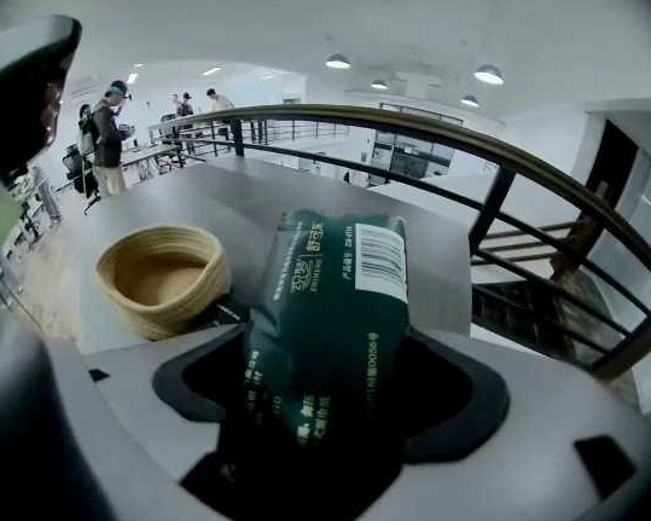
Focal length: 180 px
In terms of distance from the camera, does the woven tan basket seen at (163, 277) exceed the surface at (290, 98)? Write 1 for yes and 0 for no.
0
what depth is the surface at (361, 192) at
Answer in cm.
60.4
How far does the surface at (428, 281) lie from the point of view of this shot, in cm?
31.6
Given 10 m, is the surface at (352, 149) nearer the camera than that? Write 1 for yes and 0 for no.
1
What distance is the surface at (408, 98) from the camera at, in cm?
431.5
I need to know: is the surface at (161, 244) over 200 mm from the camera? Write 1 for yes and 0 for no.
1
